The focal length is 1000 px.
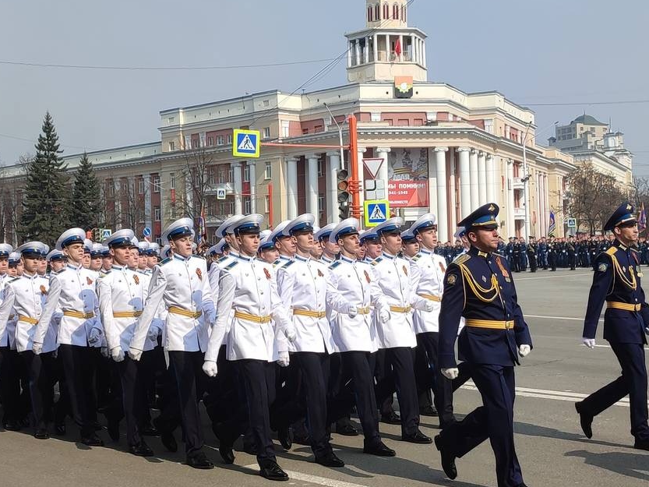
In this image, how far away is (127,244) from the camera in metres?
9.84

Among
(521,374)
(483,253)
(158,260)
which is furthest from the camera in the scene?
(521,374)

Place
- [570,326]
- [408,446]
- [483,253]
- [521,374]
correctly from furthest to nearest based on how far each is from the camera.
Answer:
[570,326] → [521,374] → [408,446] → [483,253]

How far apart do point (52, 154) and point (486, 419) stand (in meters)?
67.8

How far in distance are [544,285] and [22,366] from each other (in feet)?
98.1

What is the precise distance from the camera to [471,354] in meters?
7.07

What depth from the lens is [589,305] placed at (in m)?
8.58

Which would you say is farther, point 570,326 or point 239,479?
point 570,326

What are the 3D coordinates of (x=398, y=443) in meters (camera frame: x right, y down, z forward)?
(0.67, 1.80, 9.06)

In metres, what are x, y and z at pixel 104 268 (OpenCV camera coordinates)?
(-2.27, 0.25, 10.37)

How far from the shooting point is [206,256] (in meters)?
12.4

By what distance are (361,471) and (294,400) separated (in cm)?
108

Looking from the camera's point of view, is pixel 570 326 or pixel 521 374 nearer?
pixel 521 374

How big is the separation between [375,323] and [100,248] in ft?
10.6

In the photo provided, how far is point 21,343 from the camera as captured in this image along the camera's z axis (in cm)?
1066

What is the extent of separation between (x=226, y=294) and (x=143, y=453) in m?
1.89

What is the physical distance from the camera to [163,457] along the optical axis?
349 inches

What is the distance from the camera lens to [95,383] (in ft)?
33.4

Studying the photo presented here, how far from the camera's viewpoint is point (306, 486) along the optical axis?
7481mm

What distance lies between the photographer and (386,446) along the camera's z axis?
29.1ft

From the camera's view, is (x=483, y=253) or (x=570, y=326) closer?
(x=483, y=253)

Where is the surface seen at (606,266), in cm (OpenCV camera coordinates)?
(247, 20, 878)

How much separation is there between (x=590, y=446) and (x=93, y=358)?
4891mm
